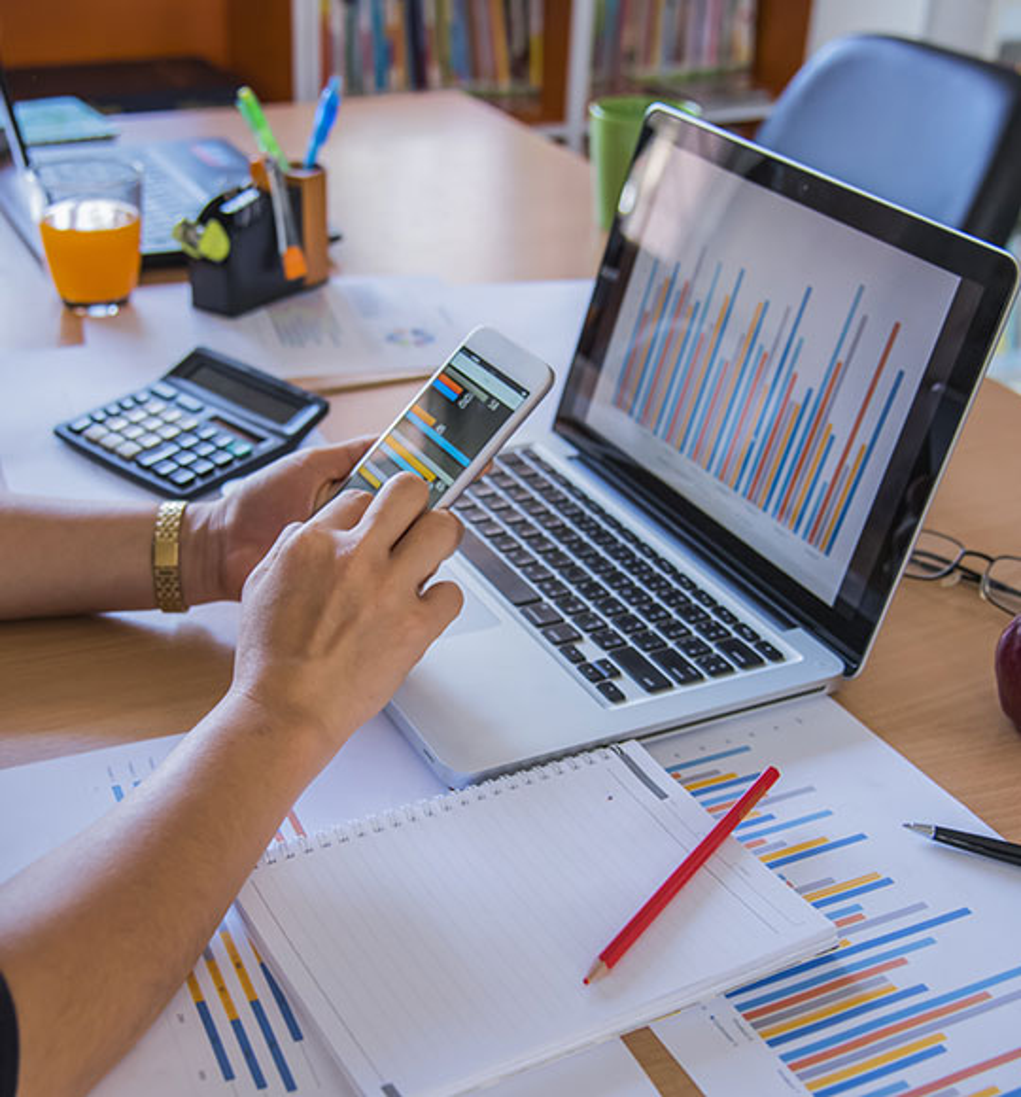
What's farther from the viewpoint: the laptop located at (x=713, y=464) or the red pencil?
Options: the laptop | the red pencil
the laptop
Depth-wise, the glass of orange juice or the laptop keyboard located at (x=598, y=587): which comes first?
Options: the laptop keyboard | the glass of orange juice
the laptop keyboard
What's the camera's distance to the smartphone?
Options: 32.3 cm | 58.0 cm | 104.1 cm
104.1 cm
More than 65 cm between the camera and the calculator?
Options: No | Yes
Yes
